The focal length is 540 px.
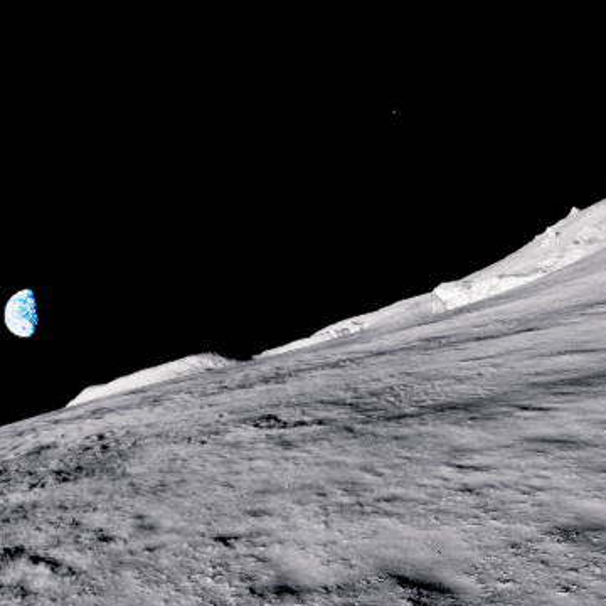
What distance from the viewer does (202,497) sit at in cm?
1115

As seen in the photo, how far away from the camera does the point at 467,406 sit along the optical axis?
49.6 ft

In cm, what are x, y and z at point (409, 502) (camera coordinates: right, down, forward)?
(174, 338, 895)

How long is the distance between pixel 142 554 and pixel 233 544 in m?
1.63

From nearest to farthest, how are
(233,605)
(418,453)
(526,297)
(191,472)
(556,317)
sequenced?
(233,605) < (418,453) < (191,472) < (556,317) < (526,297)

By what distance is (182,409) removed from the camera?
27485 mm

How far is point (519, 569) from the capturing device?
6384mm

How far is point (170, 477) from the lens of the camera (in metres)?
13.4

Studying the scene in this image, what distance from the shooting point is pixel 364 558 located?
23.7 ft

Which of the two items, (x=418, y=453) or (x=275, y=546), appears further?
(x=418, y=453)

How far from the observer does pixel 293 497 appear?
10.1m

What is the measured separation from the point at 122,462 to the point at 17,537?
6.06 metres

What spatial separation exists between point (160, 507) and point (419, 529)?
228 inches

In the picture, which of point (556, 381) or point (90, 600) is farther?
point (556, 381)

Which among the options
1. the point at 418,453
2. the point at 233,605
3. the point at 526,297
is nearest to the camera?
the point at 233,605

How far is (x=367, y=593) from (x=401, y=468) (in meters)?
4.64

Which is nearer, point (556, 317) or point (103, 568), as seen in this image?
point (103, 568)

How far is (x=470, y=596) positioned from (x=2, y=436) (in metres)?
46.0

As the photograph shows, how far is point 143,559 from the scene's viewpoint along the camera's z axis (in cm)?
829

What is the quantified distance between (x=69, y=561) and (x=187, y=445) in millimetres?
8555

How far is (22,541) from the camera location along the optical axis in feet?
34.0

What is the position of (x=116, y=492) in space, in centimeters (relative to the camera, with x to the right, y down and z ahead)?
(-477, 490, 1289)

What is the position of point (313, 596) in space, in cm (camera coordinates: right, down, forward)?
(12, 367, 639)
